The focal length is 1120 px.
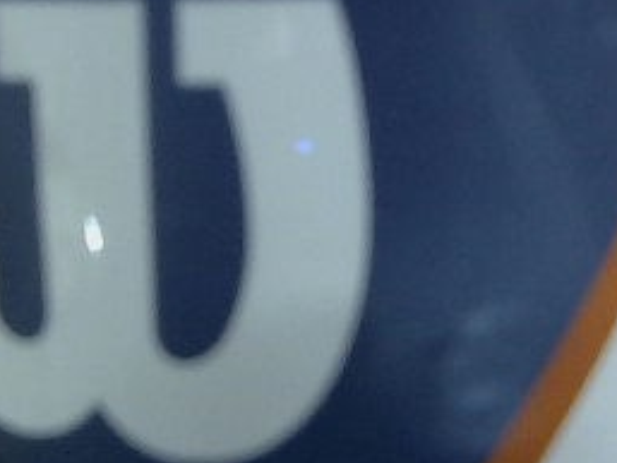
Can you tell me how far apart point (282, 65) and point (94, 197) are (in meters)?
0.020

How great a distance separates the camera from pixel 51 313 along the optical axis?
0.101 m

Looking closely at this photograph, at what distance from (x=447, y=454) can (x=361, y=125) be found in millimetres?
32

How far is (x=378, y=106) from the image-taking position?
9.4cm

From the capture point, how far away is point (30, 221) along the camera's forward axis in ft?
0.329

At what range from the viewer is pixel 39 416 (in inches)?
4.09

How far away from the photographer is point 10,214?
101 mm

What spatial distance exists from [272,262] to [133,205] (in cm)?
1.3

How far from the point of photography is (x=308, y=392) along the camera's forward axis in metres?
0.097

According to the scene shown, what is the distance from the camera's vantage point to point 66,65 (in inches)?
3.72

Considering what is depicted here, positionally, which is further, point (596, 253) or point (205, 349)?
point (596, 253)

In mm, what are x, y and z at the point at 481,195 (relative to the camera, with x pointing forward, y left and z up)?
(100, -15, 3)

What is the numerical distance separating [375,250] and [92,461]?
3.2 centimetres

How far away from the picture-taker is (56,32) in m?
0.094

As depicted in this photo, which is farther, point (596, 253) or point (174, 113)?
point (596, 253)

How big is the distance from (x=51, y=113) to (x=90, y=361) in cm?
2.2

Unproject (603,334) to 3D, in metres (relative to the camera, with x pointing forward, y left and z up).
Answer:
(0.122, -0.031, -0.011)

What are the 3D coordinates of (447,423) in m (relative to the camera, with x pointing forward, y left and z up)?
(0.103, -0.012, -0.017)

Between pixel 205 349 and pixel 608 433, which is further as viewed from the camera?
pixel 608 433

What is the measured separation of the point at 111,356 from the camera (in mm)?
99
